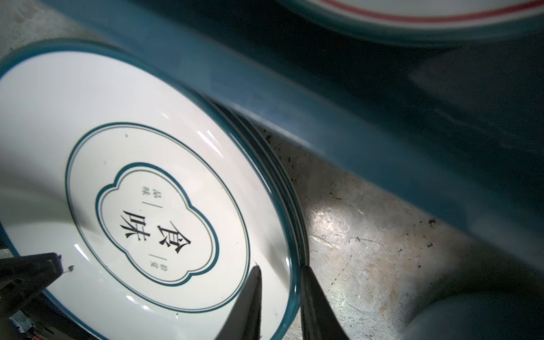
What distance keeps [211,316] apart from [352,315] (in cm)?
10.2

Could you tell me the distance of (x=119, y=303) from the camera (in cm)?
15.3

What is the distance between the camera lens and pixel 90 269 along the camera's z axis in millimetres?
146

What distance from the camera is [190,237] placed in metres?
0.119

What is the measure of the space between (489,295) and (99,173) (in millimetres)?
223

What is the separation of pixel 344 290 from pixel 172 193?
0.415ft

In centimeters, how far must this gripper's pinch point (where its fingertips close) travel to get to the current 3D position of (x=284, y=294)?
2.5

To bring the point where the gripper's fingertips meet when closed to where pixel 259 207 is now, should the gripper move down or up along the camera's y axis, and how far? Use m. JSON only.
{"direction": "up", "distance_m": 0.032}

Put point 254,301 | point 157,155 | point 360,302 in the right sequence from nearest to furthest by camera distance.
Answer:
point 254,301
point 157,155
point 360,302

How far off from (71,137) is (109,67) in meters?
0.058

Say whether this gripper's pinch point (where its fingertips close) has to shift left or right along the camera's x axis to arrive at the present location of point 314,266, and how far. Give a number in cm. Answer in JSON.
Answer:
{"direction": "right", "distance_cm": 2.5}

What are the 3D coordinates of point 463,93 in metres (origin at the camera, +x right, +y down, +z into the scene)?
(0.077, -0.029, 0.080)

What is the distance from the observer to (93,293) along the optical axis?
149 mm

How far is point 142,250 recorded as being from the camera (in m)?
0.132

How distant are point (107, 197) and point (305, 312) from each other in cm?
13.4

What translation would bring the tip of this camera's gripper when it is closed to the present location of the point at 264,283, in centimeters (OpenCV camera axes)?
(-0.8, 1.5, 2.1)

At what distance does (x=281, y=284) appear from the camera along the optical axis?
11.0 cm

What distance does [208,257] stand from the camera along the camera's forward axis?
0.396 ft

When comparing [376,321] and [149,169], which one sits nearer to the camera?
[149,169]

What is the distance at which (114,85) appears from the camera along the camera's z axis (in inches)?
3.45

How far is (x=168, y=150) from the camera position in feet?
0.328

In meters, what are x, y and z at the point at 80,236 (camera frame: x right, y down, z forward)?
(-0.146, 0.047, 0.140)

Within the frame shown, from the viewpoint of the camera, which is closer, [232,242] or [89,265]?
[232,242]

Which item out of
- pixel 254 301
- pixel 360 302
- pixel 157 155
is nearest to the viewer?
pixel 254 301

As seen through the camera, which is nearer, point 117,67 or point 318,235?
point 117,67

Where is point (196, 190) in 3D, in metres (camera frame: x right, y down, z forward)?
(-0.046, 0.012, 0.106)

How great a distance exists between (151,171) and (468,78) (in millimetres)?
158
